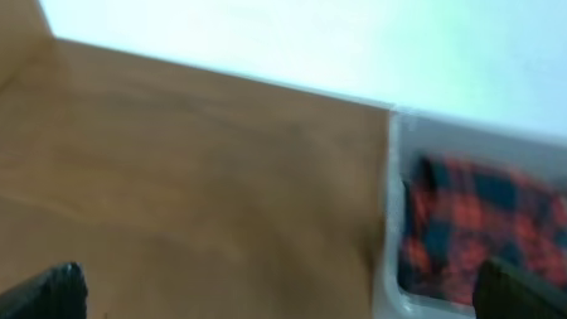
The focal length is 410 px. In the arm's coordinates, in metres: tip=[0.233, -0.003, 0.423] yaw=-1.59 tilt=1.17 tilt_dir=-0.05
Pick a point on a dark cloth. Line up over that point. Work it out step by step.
Dark cloth: pixel (485, 211)
Going straight down, the gripper lands: below the picture
Error right in the picture ≈ 0.245 m
Error up in the picture ≈ 0.182 m
Picture right, in the arm's axes = (cos(yaw), sin(yaw)) = (cos(-1.59), sin(-1.59)) = (-0.019, -1.000)
Picture up, in the arm's axes = (-sin(yaw), cos(yaw)) = (1.000, -0.019)
Move = error right * picture right + error up * picture up = 0.245 * (-0.019, -1.000) + 0.182 * (1.000, -0.019) = (0.177, -0.248) m
Goal = tip + move = (0.233, -0.003) + (0.177, -0.248) = (0.410, -0.251) m
Distance to move = sqrt(0.177^2 + (-0.248)^2) = 0.305 m
Already lined up (within 0.02 m)? 0.305 >= 0.02, so no
